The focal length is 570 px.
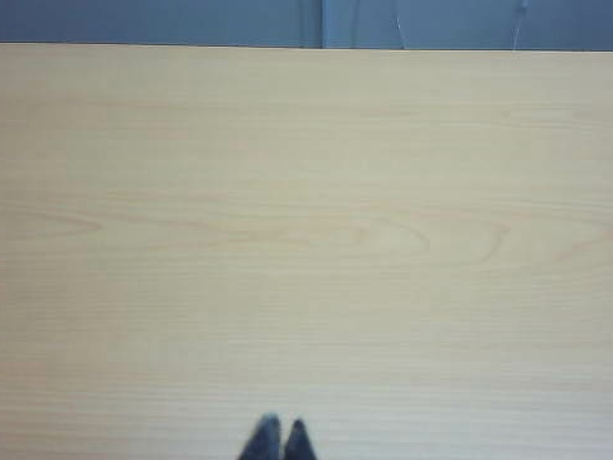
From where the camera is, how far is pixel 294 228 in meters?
0.396

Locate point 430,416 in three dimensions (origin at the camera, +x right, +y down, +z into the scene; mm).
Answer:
(58, 87, 267)

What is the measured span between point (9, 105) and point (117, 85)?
105mm

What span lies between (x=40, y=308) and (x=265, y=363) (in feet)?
0.460

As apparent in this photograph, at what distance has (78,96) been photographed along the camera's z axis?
1.984 feet

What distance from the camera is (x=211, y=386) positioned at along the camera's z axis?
0.289 meters

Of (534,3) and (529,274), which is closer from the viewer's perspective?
(529,274)

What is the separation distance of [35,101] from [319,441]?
1.605ft

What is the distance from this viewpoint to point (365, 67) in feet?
2.156

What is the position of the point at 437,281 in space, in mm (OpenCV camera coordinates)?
(79, 31, 341)

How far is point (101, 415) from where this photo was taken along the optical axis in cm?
27.9

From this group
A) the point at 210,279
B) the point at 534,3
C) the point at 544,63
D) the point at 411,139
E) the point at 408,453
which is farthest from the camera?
the point at 534,3

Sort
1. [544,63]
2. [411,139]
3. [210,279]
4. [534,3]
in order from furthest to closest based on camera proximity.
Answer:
[534,3]
[544,63]
[411,139]
[210,279]

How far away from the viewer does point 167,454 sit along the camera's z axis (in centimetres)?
26.0

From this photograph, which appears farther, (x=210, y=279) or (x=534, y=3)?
(x=534, y=3)

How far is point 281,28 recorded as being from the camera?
2.098 m

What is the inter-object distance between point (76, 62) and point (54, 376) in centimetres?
49.8

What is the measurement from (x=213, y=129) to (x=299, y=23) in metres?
1.682

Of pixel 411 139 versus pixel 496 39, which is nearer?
pixel 411 139

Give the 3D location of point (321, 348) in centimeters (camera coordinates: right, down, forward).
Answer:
(0.8, 6.3, 30.5)

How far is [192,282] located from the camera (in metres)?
0.353

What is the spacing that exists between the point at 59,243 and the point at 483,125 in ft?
1.204

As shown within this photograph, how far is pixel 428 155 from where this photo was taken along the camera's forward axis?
47.6 centimetres
